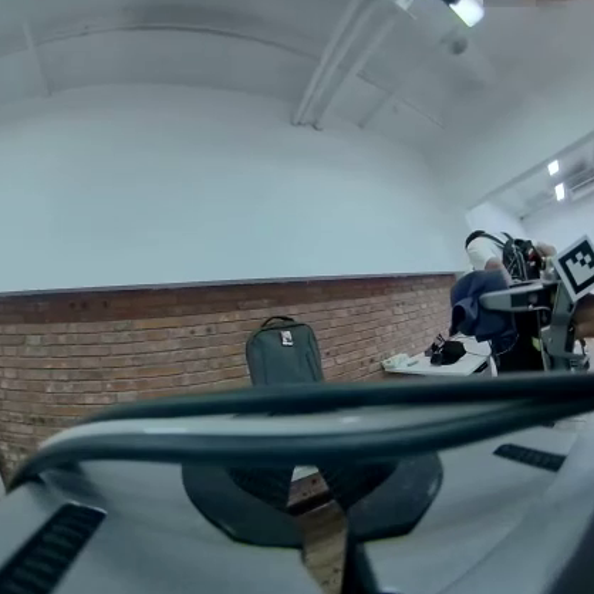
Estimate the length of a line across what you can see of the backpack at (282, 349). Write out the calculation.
Physical size: about 28.0 cm
Opposite edges: (246, 352), (318, 348)
Apparent size = sqrt((318 - 246)^2 + (352 - 348)^2) = 72 px
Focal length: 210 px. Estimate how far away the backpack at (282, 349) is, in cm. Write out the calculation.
Depth = focal length * physical size / apparent size = 210 * 28.0 / 72 = 81.7 cm
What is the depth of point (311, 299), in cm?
129.9
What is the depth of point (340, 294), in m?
1.389
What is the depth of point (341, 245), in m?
1.305
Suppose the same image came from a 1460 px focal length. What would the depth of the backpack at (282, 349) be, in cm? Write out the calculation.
Depth = focal length * physical size / apparent size = 1460 * 28.0 / 72 = 567.8 cm
